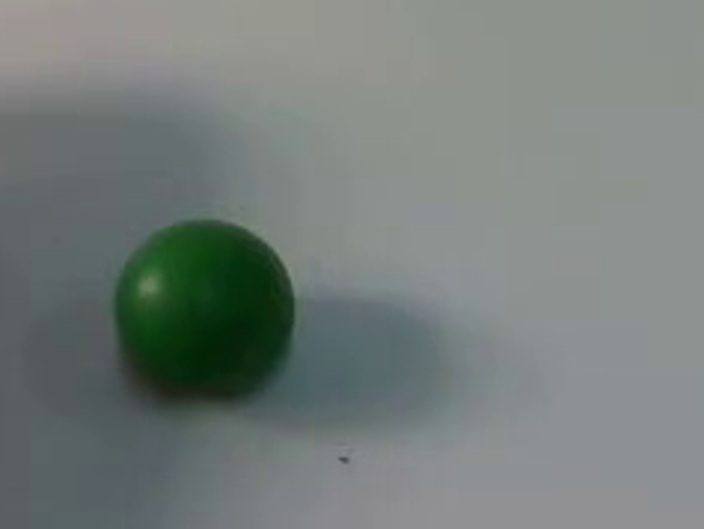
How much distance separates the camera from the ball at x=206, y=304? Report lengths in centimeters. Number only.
44.3
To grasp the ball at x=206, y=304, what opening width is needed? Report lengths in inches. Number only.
1.7
